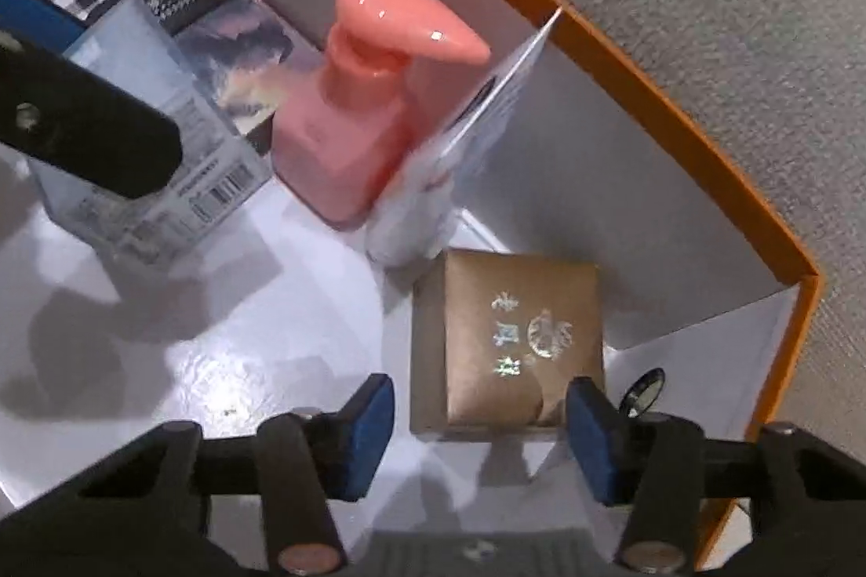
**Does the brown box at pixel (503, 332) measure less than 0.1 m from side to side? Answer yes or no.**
yes

